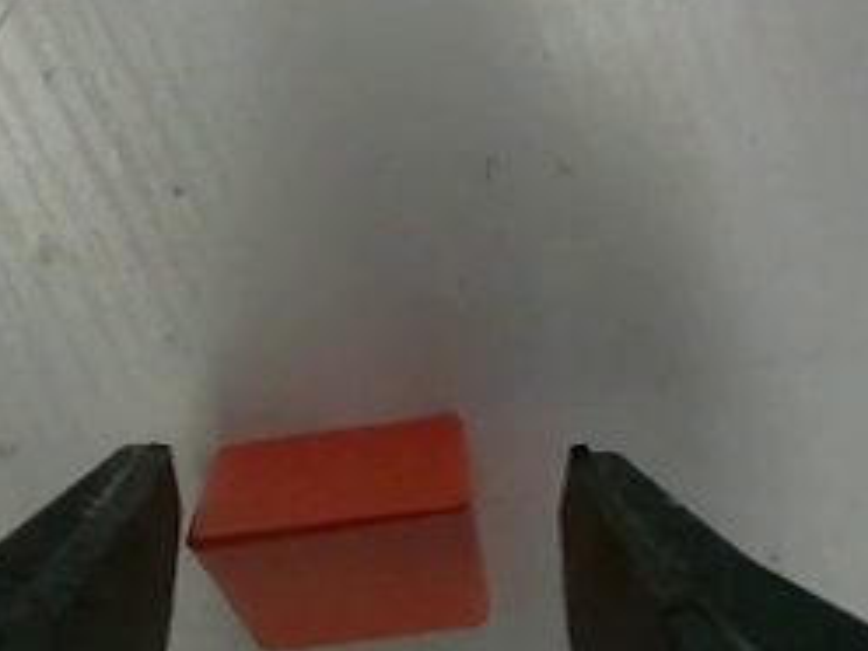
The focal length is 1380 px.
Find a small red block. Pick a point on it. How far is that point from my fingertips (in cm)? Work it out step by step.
Where the fingertips would meet: at (362, 478), depth ≈ 14.9 cm
Small red block: at (330, 537), depth ≈ 14.6 cm
Forward = object depth − fingertip depth = 14.6 − 14.9 = -0.3 cm
Right of the fingertips ≈ -0.3 cm
Down from the fingertips ≈ 0.6 cm
Straight-line distance = √(forward² + right² + down²) = √((-0.3)² + (-0.3)² + 0.6²) = 0.7 cm
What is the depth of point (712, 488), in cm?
16.6
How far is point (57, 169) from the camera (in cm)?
15.8
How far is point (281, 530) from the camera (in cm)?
14.6
